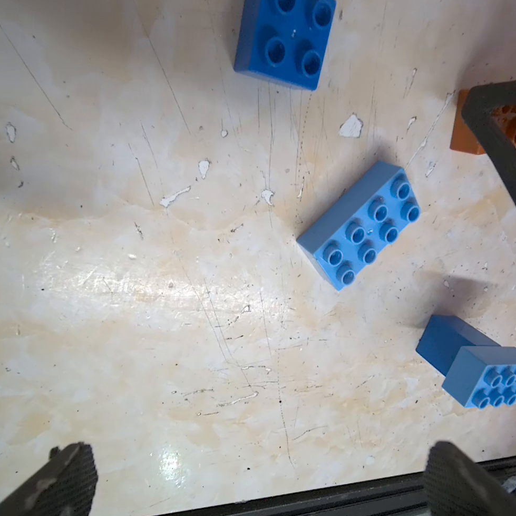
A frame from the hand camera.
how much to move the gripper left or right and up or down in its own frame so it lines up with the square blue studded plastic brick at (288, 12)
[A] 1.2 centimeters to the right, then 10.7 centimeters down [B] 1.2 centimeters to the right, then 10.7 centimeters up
[B]
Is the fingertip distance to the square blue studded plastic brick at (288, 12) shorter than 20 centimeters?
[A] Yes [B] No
[A]
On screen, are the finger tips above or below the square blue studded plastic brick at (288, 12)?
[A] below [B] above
[A]
